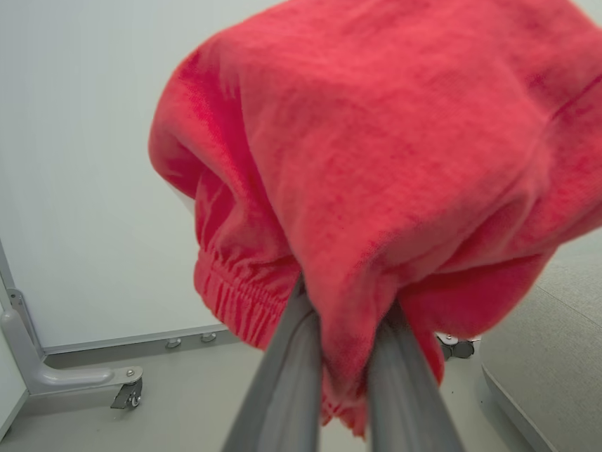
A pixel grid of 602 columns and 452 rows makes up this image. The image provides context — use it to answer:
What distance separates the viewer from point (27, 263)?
2.423ft

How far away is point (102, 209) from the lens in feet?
2.409

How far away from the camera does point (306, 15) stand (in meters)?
0.086

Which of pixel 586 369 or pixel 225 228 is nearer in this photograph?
pixel 225 228

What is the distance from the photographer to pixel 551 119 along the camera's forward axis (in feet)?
0.220

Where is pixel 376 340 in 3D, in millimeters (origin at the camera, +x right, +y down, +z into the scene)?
(16, 25, 72)

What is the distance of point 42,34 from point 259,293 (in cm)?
75.3

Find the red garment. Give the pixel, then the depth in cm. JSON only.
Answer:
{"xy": [403, 145], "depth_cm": 6.5}

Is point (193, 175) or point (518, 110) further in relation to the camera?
point (193, 175)

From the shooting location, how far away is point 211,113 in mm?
99

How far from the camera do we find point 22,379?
2.234 feet

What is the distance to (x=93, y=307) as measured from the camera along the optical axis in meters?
0.803

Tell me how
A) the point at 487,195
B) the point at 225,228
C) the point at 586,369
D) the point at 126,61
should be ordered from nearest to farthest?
the point at 487,195
the point at 225,228
the point at 586,369
the point at 126,61

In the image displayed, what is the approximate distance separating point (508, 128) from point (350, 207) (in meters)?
0.034

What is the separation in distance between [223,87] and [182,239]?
740 millimetres

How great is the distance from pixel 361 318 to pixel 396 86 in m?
0.048

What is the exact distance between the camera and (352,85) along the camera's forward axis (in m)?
0.069

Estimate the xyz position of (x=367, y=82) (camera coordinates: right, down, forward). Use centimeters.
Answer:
(1.4, -3.0, 6.9)
